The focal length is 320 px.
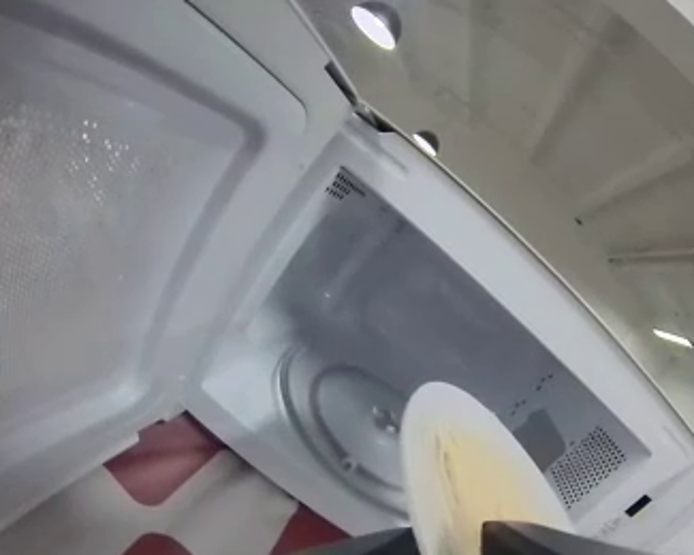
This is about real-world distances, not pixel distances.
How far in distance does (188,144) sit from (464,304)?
37.0cm

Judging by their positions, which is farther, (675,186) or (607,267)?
(607,267)

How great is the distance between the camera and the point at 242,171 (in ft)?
0.478

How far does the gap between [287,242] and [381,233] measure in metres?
0.211

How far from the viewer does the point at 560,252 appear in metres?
3.701

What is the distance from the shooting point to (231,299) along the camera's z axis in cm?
20.2

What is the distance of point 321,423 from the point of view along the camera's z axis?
0.859 feet

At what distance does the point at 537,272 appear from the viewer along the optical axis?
154 millimetres

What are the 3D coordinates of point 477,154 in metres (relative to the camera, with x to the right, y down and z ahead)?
(1.549, -1.629, 3.924)

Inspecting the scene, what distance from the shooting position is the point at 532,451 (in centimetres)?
25.8

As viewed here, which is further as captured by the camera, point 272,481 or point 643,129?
point 643,129

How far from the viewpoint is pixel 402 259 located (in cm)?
43.0

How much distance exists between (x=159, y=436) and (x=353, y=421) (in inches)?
6.41

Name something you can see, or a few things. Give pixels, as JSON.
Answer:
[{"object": "open door", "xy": [1, 255]}, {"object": "glass turntable", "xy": [342, 419]}]

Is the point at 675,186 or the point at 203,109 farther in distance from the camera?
the point at 675,186

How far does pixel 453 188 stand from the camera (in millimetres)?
168

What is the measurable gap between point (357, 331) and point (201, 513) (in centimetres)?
30.5

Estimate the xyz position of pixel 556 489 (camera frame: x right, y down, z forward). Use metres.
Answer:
(0.166, 0.170, 0.186)
